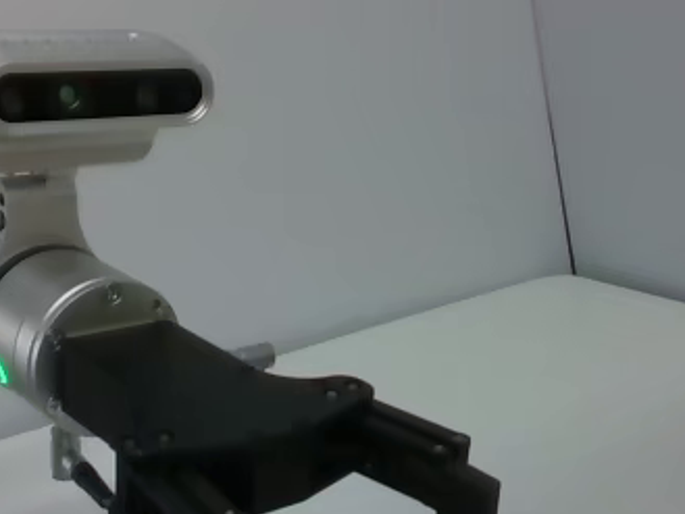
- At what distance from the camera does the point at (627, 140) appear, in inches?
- 34.9 in
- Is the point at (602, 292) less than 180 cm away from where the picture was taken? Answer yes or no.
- Yes
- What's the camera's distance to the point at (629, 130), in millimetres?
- 880 mm
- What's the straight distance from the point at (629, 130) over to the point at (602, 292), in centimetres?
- 12.3 cm
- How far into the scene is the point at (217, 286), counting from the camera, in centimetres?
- 90.3 cm
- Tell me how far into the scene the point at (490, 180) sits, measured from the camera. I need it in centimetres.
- 97.1 cm
